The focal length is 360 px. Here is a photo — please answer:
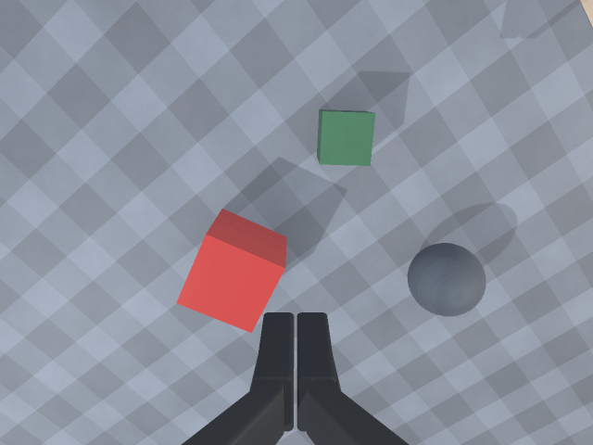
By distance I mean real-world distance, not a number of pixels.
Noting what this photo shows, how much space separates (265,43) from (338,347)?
0.231 m

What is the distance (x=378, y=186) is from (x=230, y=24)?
0.140 metres

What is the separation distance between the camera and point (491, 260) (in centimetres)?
27.2

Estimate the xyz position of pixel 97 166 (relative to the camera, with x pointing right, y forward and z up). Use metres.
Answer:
(-0.135, 0.246, 0.038)

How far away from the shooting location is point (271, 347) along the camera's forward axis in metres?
0.098

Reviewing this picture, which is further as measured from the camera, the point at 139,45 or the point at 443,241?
the point at 443,241

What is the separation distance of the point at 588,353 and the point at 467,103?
23.7 centimetres

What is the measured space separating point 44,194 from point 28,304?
0.309 ft

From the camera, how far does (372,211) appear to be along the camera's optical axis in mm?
258

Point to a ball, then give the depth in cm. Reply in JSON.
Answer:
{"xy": [447, 279], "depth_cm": 22.5}

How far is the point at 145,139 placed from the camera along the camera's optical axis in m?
0.241

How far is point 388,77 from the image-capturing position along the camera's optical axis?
0.751ft

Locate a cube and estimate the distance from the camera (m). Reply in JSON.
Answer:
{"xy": [345, 137], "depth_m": 0.211}

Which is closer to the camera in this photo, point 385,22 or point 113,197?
point 385,22

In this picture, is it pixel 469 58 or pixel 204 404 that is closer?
pixel 469 58

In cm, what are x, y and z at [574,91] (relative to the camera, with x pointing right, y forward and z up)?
(17.9, 23.2, 8.4)

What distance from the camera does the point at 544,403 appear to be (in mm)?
317

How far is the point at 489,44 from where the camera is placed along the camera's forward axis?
0.732ft

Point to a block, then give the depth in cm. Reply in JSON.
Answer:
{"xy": [234, 271], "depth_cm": 21.6}

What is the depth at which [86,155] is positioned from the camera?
24.4 cm
